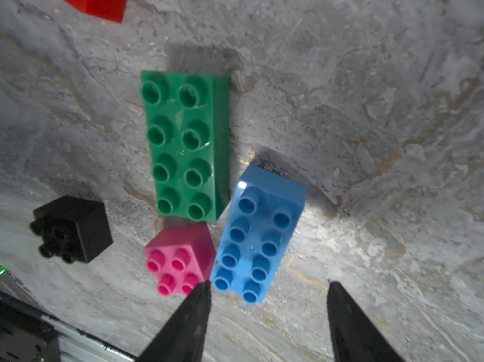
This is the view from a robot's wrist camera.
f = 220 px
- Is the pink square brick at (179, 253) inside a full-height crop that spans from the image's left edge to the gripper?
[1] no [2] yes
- [2] yes
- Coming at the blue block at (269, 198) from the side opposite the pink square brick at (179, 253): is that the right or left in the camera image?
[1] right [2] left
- [1] right
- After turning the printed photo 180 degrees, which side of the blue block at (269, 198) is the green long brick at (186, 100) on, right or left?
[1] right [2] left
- [1] right
